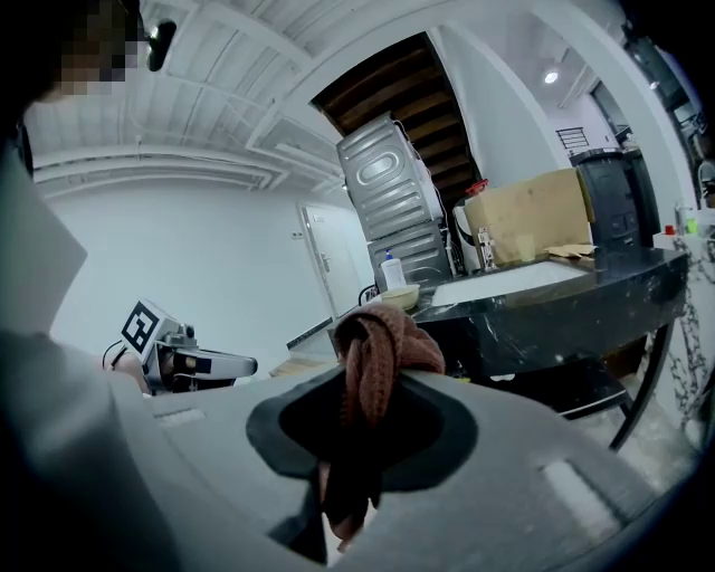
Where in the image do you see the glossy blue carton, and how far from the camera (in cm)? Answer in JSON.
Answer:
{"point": null, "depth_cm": null}
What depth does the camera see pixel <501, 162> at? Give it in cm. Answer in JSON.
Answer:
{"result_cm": 114.4}
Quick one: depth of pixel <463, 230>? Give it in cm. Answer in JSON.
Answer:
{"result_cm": 149.6}
